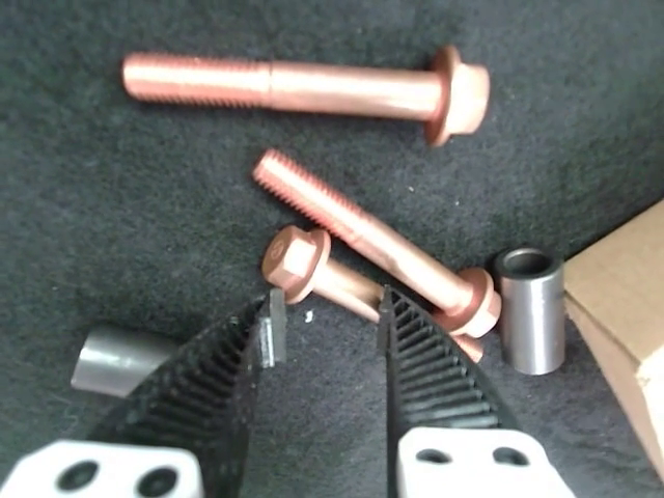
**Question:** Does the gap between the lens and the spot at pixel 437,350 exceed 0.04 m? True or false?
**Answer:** True

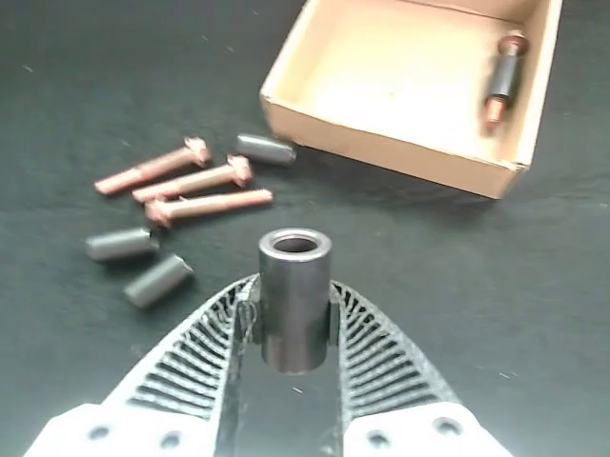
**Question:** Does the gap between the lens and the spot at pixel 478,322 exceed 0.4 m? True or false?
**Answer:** False

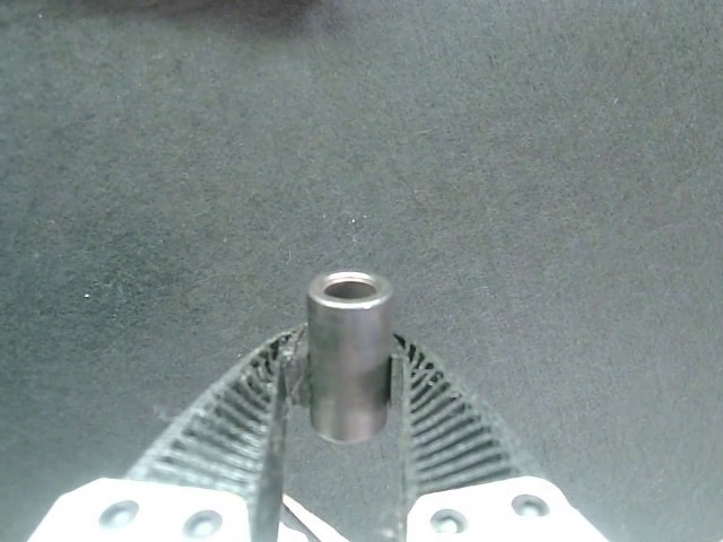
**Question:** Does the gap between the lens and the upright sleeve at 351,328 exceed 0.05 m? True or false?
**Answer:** True

